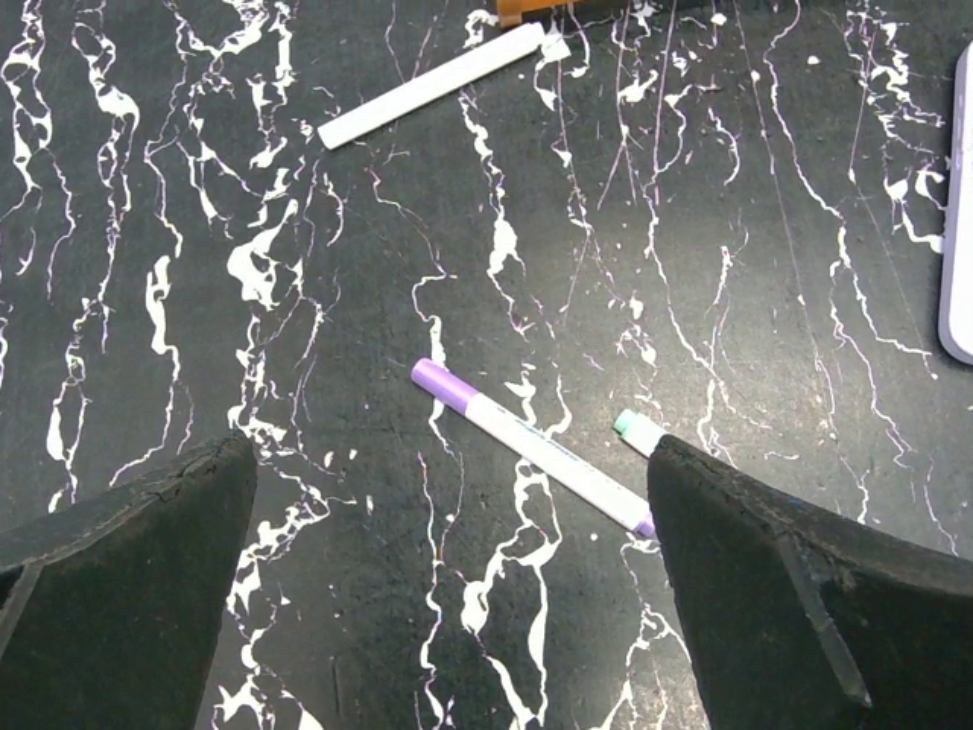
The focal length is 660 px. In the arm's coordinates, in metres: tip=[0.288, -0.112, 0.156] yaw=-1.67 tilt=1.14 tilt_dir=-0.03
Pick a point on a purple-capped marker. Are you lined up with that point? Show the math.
Purple-capped marker: at (607, 495)
Going straight down, the gripper lands at: (503, 494)
Gap right in the image ≈ 0.043 m
Gap up in the image ≈ -0.001 m
Image right, in the arm's axes = (cos(yaw), sin(yaw)) = (cos(-1.67), sin(-1.67)) = (-0.099, -0.995)
Image up, in the arm's axes = (-sin(yaw), cos(yaw)) = (0.995, -0.099)
Move = gap right · image right + gap up · image up = 0.043 · (-0.099, -0.995) + (-0.001) · (0.995, -0.099) = (-0.005, -0.043) m
Goal = tip + move = (0.288, -0.112) + (-0.005, -0.043) = (0.283, -0.155) m
Length of the move = √((-0.005)² + (-0.043)²) = 0.043 m
Lined up (within 0.02 m)? 0.043 ≥ 0.02, so no
